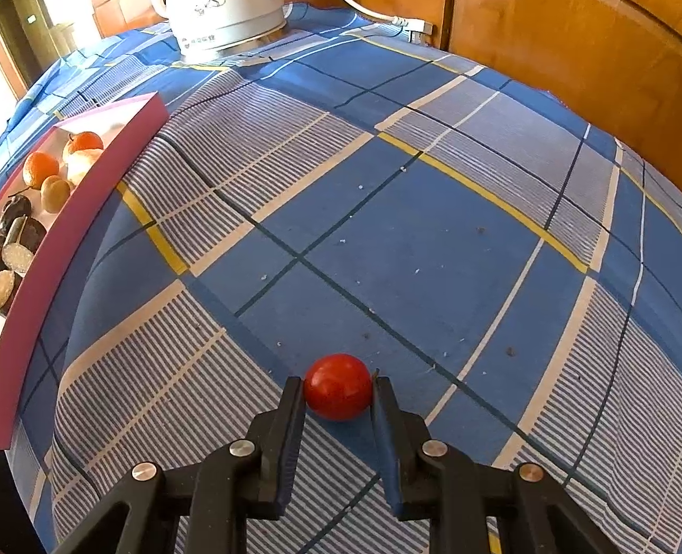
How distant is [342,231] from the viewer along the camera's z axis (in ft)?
0.565

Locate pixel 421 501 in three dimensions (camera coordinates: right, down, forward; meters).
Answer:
(0.019, 0.052, 0.061)

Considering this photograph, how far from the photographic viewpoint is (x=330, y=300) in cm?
15.2

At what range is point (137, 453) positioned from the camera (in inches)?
4.31

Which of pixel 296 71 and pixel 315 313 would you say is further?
pixel 296 71

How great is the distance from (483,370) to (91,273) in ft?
0.678

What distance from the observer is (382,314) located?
148 mm

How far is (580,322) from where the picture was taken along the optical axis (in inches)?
5.58

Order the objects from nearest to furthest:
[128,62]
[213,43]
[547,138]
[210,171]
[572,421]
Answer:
[572,421] < [210,171] < [547,138] < [213,43] < [128,62]

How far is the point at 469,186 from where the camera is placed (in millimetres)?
189

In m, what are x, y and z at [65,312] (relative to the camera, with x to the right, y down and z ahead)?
(-0.169, 0.018, 0.146)

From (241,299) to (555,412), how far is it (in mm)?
163

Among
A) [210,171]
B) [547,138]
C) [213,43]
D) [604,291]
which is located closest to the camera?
[604,291]

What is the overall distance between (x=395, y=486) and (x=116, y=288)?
0.154 m

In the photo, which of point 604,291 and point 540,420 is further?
point 604,291

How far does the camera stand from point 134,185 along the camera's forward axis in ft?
0.563

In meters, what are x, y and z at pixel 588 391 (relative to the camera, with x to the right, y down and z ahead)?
(0.127, 0.056, 0.122)

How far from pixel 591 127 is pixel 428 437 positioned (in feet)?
1.144

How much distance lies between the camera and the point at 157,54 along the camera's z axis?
0.368 metres

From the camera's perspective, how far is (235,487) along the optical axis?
0.202 ft

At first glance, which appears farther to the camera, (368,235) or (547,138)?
(547,138)

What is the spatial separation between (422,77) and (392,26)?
0.582ft

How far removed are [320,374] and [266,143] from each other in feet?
0.552
